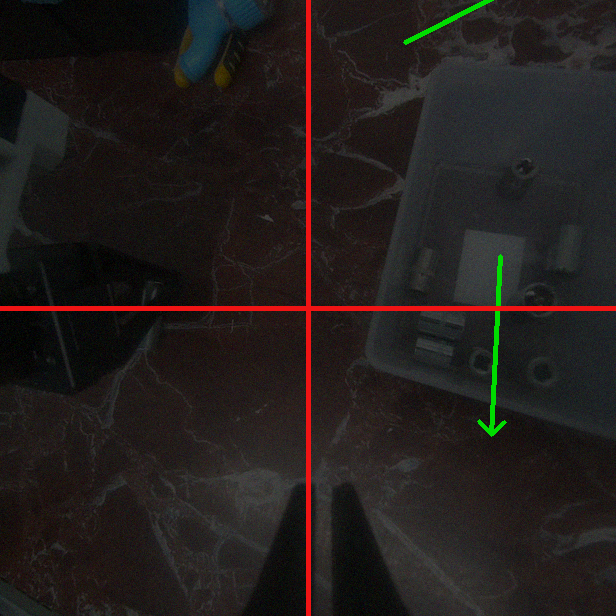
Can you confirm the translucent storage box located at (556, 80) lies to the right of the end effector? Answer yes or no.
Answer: Yes
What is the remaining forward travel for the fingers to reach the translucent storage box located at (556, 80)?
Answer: To be level with the translucent storage box located at (556, 80), the gripper must still advance 4.9 inches.
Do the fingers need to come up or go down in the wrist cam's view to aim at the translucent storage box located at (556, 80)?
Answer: To line up on the translucent storage box located at (556, 80), the camera view shows the gripper should go up.
